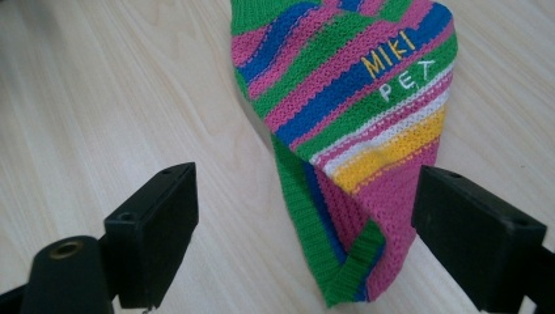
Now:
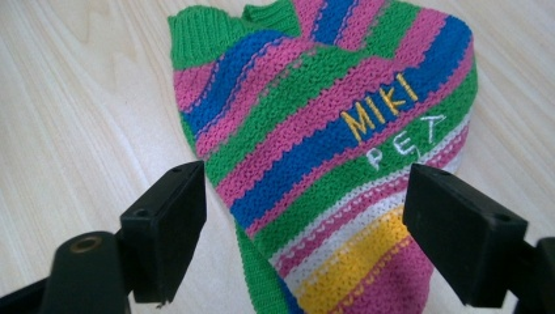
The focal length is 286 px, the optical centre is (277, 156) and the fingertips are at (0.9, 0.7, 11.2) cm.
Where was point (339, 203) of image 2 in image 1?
[359, 130]
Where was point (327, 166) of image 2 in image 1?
[349, 102]
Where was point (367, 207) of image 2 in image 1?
[380, 132]
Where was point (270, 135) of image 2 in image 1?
[307, 78]
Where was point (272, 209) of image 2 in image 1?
[308, 133]
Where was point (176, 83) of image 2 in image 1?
[233, 46]
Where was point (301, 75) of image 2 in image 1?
[333, 30]
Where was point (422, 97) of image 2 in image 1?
[418, 47]
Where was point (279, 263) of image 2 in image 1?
[318, 159]
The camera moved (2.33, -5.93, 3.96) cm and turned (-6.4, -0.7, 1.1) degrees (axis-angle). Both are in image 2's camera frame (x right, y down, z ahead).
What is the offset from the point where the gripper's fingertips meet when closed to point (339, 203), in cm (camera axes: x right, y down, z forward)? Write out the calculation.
Match in image 1: (359, 130)
Lens distortion: small
Without the rotation = (359, 130) rotated by (6.4, 0.7, -1.1) degrees = (363, 96)
Shift in y = 96 - 203 = -107 px
Pixels from centre = 96 - 156 = -60 px
Depth = (focal length × move down - pixels from centre × move ahead) / shift = (286 × (-5.93) - (-60) × 3.96) / (-107) = (-1695.98 - (-237.6)) / (-107) = -1458.38 / (-107) = 13.6 cm
Right of the camera = (x - centre x) × depth / focal length = (339 - 277) × 13.6 / 286 = 2.9 cm
Down from the camera = (y - centre y) × depth / focal length = (203 - 156) × 13.6 / 286 = 2.2 cm
Offset = (right, down, depth) - fingertips = (2.9, 2.2, 13.6) - (0.9, 0.7, 11.2) = (2.0, 1.5, 2.4) cm
Would closing now pinch that exact spot? no
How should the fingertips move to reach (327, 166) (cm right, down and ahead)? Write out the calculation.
Match in image 1: (349, 102)
Lens distortion: small
Without the rotation = (349, 102) rotated by (6.4, 0.7, -1.1) degrees = (353, 66)
Shift in y = 66 - 166 = -100 px
Pixels from centre = 66 - 156 = -90 px
Depth = (focal length × move down - pixels from centre × move ahead) / shift = (286 × (-5.93) - (-90) × 3.96) / (-100) = (-1695.98 - (-356.4)) / (-100) = -1339.58 / (-100) = 13.4 cm
Right of the camera = (x - centre x) × depth / focal length = (327 - 277) × 13.4 / 286 = 2.3 cm
Down from the camera = (y - centre y) × depth / focal length = (166 - 156) × 13.4 / 286 = 0.5 cm
Offset = (right, down, depth) - fingertips = (2.3, 0.5, 13.4) - (0.9, 0.7, 11.2) = (1.4, -0.2, 2.2) cm
Would closing now pinch that exact spot? no
